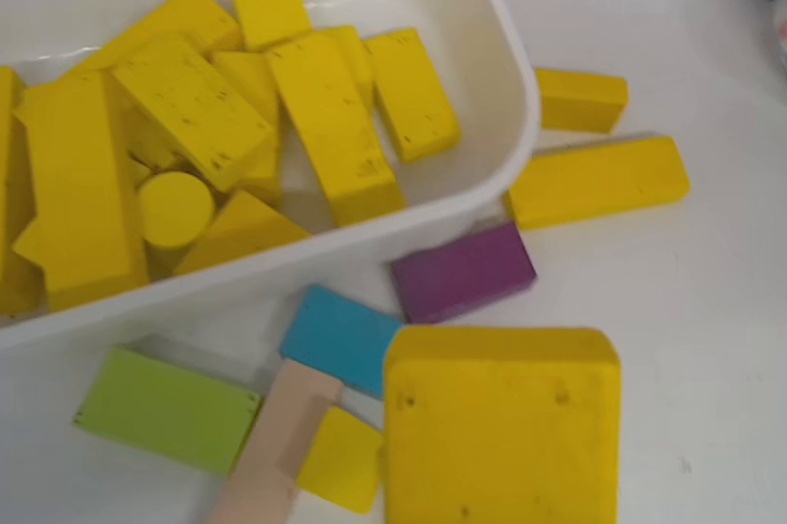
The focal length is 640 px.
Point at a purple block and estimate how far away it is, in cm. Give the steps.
Location: (456, 276)
Opposite edges: (399, 297), (526, 253)
Size in pixels = √((526 − 399)² + (297 − 253)²) = 134 px
Physical size ≈ 6.1 cm
Distance from the camera = focal length × physical size / size in pixels = 640 × 6.1 / 134 = 29.1 cm
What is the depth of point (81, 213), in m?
0.246
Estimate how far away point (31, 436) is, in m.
0.249
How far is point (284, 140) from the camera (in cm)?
30.5
